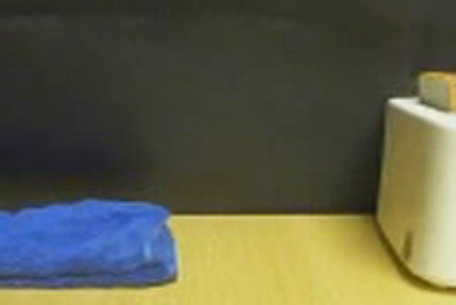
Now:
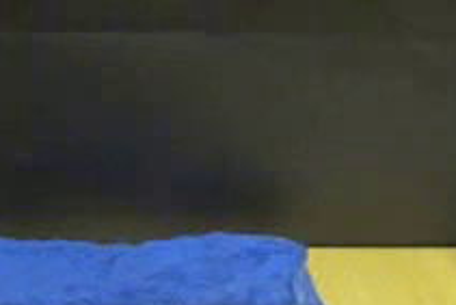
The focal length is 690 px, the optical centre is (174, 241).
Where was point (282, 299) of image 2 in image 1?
[132, 254]
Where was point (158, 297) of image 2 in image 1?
[21, 257]
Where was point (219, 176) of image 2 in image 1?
[85, 148]
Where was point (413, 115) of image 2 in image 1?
[265, 88]
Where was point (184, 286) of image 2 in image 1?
[46, 247]
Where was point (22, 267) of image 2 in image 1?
out of view
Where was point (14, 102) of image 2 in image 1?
out of view
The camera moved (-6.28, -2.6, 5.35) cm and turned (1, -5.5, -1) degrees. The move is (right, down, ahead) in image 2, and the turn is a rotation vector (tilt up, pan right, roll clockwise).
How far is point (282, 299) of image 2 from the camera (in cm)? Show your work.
Match in image 1: (132, 254)
Lens distortion: too large to triangulate
Depth ≈ 52.6 cm
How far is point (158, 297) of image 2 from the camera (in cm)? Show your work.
Match in image 1: (21, 257)
Lens distortion: too large to triangulate
Depth ≈ 54.0 cm
